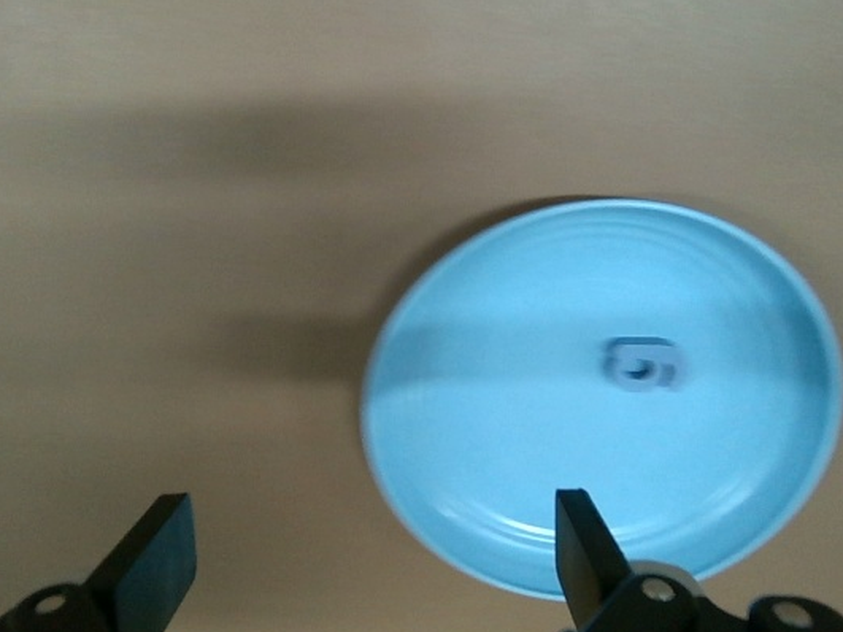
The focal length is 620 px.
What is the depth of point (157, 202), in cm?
26.7
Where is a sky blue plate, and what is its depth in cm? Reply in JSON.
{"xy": [508, 415], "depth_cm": 28.4}
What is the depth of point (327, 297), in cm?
27.6
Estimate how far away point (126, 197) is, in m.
0.268
